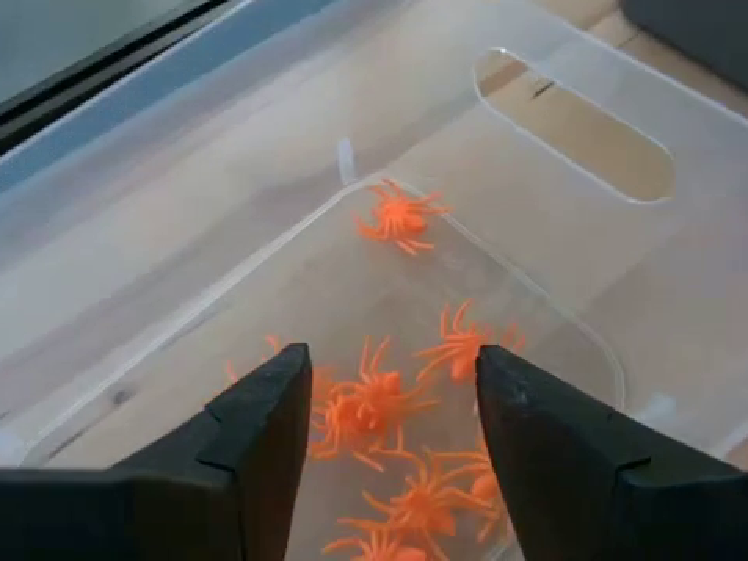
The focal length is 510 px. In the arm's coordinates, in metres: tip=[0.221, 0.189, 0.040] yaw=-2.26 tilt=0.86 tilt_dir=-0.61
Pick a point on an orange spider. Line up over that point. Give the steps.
Orange spider: at (400, 210)
Going straight down, the gripper lands at: (402, 427)
Error right in the picture: about 0.003 m
Error up in the picture: about 0.080 m
Picture right, in the arm's axes = (cos(yaw), sin(yaw)) = (cos(-2.26), sin(-2.26)) = (-0.636, -0.772)
Picture up, in the arm's axes = (-sin(yaw), cos(yaw)) = (0.772, -0.636)
Move = error right * picture right + error up * picture up = 0.003 * (-0.636, -0.772) + 0.080 * (0.772, -0.636) = (0.060, -0.053) m
New position = tip + move = (0.221, 0.189) + (0.060, -0.053) = (0.281, 0.136) m
Length of the move = sqrt(0.060^2 + (-0.053)^2) = 0.080 m
Already lined up (within 0.02 m)? 0.080 >= 0.02, so no
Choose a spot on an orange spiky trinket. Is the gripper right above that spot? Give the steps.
Orange spiky trinket: at (366, 409)
Going straight down, the gripper lands at: (402, 427)
Error right in the picture: about -0.011 m
Error up in the picture: about 0.005 m
Picture right, in the arm's axes = (cos(yaw), sin(yaw)) = (cos(-2.26), sin(-2.26)) = (-0.636, -0.772)
Picture up, in the arm's axes = (-sin(yaw), cos(yaw)) = (0.772, -0.636)
Move = error right * picture right + error up * picture up = -0.011 * (-0.636, -0.772) + 0.005 * (0.772, -0.636) = (0.011, 0.005) m
New position = tip + move = (0.221, 0.189) + (0.011, 0.005) = (0.232, 0.194) m
Length of the move = sqrt(0.011^2 + 0.005^2) = 0.012 m
Lined up (within 0.02 m)? 0.012 < 0.02, so yes
